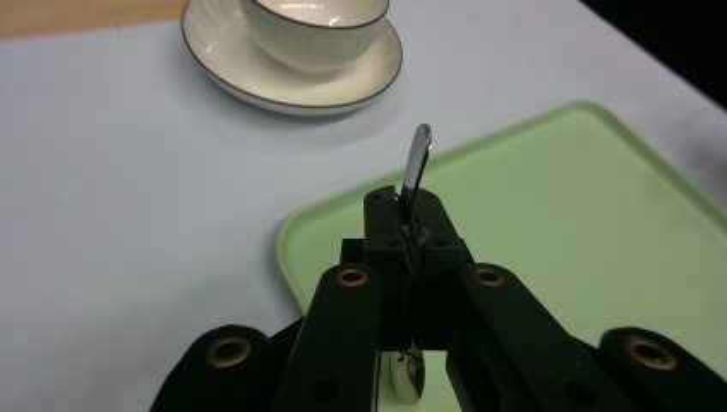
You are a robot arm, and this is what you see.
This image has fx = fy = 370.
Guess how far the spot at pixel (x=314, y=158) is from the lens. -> 28.3 cm
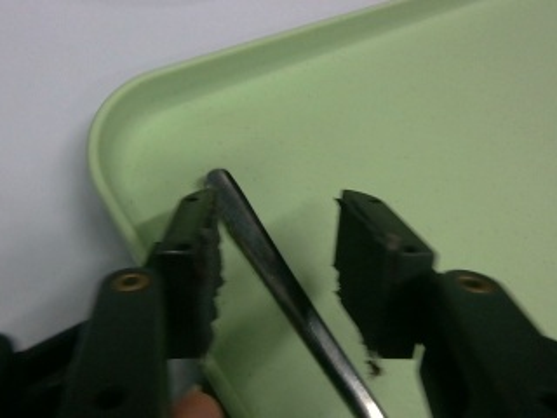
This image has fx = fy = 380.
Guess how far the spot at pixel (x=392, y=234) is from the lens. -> 7.9 cm
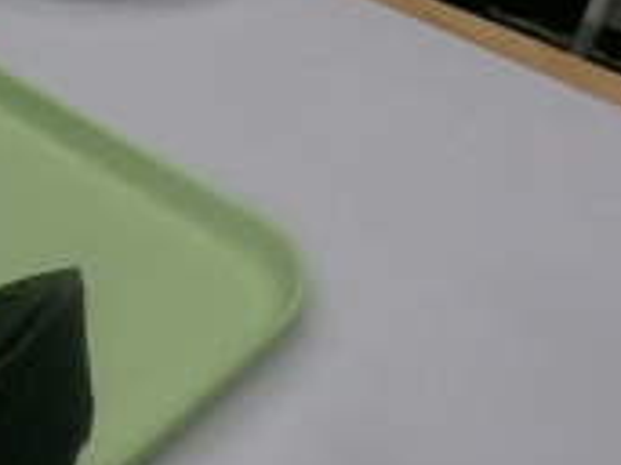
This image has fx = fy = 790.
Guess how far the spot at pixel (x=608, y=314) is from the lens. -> 26.9 cm
